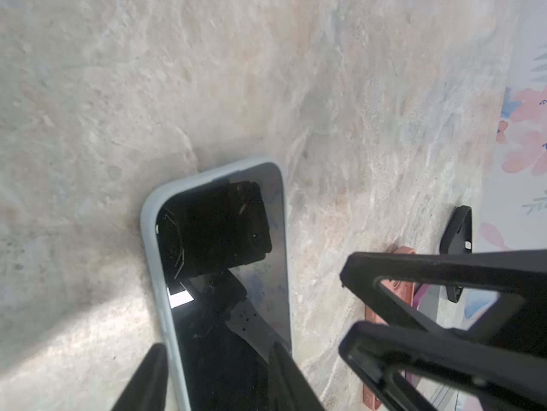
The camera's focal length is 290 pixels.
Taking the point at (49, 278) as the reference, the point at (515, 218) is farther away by 0.53 m.
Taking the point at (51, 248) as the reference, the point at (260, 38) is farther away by 0.05 m.
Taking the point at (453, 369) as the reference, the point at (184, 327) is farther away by 0.03 m.
